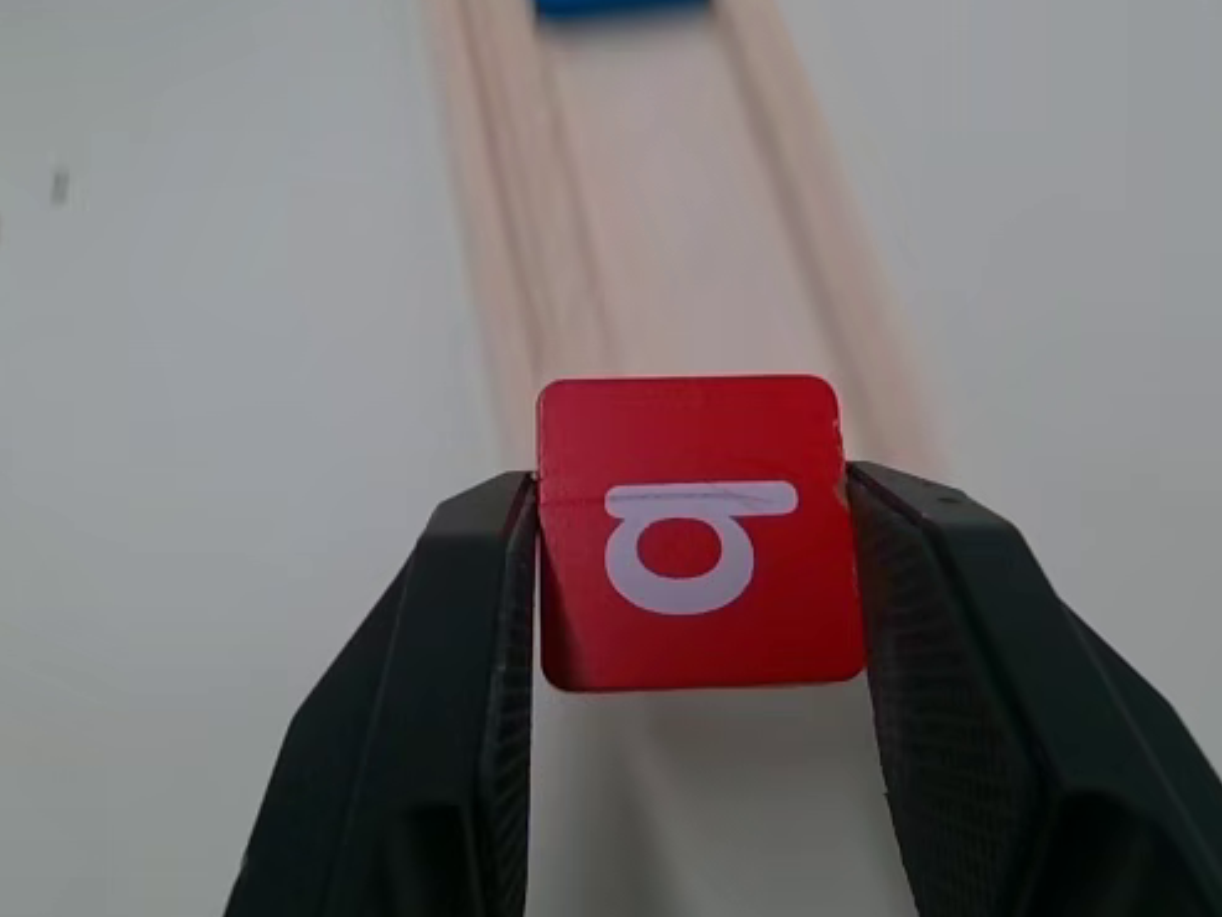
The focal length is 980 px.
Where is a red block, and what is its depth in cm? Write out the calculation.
Pixel: (695, 526)
Opposite edges: (693, 379), (703, 684)
Span in the image = √((703 − 693)² + (684 − 379)²) = 305 px
Actual span ≈ 3.1 cm
Depth = focal length × actual span / span in the image = 980 × 3.1 / 305 = 10.0 cm
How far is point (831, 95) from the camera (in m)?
0.181
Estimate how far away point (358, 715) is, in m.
0.066
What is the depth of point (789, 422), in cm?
10.2
